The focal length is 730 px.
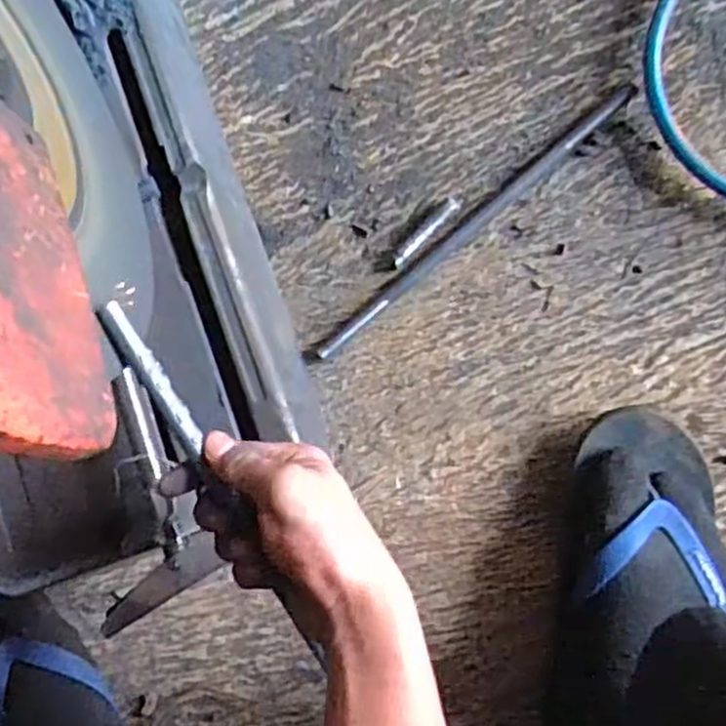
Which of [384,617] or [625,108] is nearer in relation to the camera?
[384,617]

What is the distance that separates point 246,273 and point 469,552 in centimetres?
25.9

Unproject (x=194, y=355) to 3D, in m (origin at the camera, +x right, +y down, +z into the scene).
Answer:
(-0.118, -0.005, 0.511)

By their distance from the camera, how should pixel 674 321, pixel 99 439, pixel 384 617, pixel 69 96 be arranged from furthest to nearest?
pixel 674 321 → pixel 69 96 → pixel 384 617 → pixel 99 439

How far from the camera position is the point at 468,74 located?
1.826ft

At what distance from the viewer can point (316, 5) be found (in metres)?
0.58

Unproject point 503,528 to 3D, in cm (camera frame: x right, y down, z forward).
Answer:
(10.2, 12.0, 52.9)

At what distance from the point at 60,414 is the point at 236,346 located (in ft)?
0.78

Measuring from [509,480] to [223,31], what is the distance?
42.4 centimetres

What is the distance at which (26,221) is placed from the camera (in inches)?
10.94

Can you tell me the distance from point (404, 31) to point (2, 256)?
1.340 feet

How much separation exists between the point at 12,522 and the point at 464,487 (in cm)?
32.7

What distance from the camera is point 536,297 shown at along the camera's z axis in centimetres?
53.7

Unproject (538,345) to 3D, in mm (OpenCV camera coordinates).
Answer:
(128, -13, 534)

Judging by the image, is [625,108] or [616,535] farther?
[625,108]

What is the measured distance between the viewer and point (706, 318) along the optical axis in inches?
20.27

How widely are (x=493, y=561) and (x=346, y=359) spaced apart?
184 millimetres

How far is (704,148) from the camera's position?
0.52 m

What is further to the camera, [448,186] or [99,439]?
[448,186]

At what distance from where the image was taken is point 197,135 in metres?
0.54

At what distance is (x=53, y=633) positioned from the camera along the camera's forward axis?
21.78 inches

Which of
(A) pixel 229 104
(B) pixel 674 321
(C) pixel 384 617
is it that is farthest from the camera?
(A) pixel 229 104

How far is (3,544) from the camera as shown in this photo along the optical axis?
52.0cm
